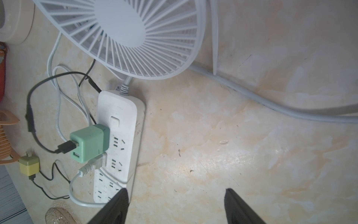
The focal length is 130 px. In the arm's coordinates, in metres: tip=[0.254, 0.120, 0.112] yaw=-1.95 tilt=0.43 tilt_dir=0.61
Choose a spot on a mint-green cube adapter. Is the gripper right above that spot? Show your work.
Mint-green cube adapter: at (88, 142)
Going straight down, the gripper lands at: (201, 138)
Offset right in the image: about -0.140 m
Offset up in the image: about -0.001 m
Image right, in the arm's axes = (cos(yaw), sin(yaw)) = (cos(-1.95), sin(-1.95)) = (-0.370, -0.929)
Image up, in the arm's axes = (-sin(yaw), cos(yaw)) = (0.929, -0.370)
Move = offset right * image right + offset up * image up = -0.140 * (-0.370, -0.929) + (-0.001) * (0.929, -0.370) = (0.051, 0.130) m
Target = tip + move = (0.254, 0.120) + (0.051, 0.130) = (0.305, 0.250) m
Distance to move = sqrt(0.051^2 + 0.130^2) = 0.140 m
Lined up (within 0.02 m)? 0.140 >= 0.02, so no
